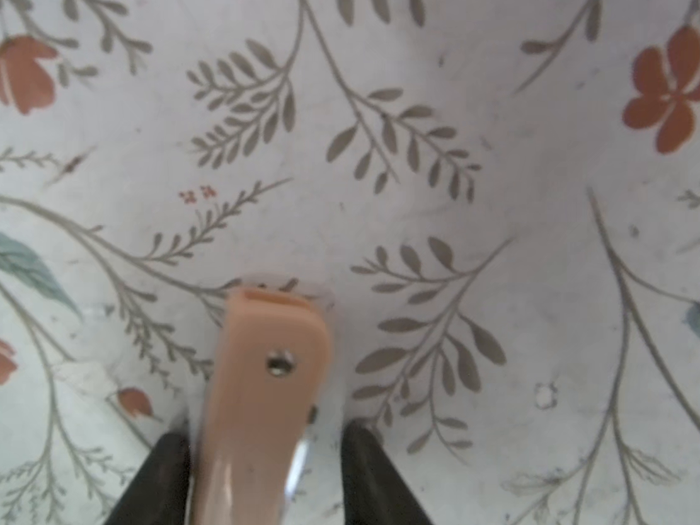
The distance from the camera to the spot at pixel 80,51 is 62 mm.
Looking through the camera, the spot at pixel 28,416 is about 84 mm away.
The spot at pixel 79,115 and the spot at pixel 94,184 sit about 12 mm from each other.
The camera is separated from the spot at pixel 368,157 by 78 mm.
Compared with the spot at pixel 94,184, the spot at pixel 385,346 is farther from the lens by 21 mm.
